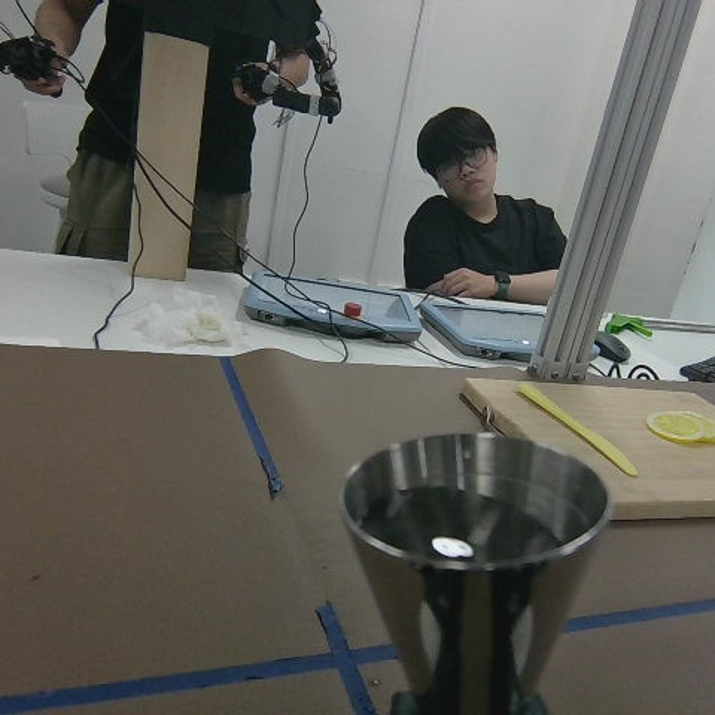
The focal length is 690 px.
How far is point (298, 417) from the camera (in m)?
0.596
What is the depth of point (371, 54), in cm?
246.0
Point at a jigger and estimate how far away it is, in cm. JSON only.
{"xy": [475, 528], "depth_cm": 17.5}
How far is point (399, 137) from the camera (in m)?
2.611
